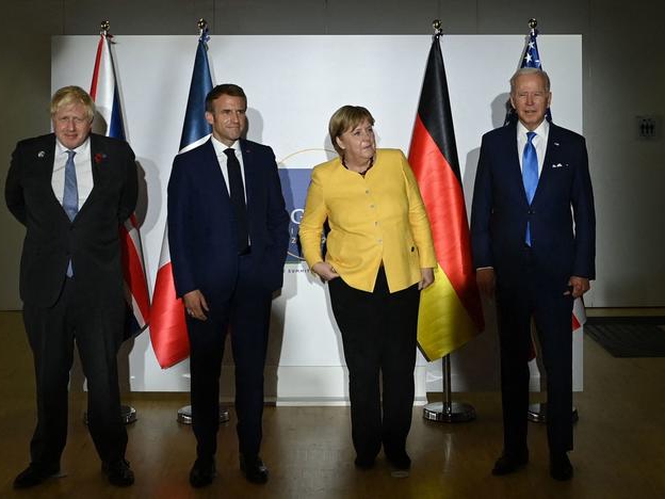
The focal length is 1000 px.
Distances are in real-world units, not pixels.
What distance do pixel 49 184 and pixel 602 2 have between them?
6.72 m

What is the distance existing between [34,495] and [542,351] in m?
2.07

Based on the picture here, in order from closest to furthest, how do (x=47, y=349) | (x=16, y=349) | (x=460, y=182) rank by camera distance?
1. (x=47, y=349)
2. (x=460, y=182)
3. (x=16, y=349)

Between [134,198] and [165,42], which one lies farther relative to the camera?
[165,42]

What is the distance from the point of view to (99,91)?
16.4 ft

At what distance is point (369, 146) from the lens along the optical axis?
3951 mm

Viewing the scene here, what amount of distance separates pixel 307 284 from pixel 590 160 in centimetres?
486

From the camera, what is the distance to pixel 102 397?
13.0 feet

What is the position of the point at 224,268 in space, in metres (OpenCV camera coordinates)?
(-0.42, 0.07, 3.89)

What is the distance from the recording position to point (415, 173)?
4.92 meters

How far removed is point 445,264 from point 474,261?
798 millimetres

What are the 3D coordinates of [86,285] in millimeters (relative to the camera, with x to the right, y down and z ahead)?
(-945, 137, 3863)

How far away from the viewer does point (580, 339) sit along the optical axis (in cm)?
532

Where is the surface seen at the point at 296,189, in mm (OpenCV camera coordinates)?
(-184, -311, 5187)

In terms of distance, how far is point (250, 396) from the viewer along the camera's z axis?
3.98 m

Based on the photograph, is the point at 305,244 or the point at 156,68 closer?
the point at 305,244

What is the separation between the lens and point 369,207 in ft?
13.1

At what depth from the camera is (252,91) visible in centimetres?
521

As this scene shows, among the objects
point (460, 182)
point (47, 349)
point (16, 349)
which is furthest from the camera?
point (16, 349)

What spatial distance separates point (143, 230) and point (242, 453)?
5.41ft

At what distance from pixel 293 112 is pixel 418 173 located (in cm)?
77

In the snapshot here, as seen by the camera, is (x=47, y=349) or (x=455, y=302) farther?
(x=455, y=302)

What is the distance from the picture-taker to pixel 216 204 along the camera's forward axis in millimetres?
3931
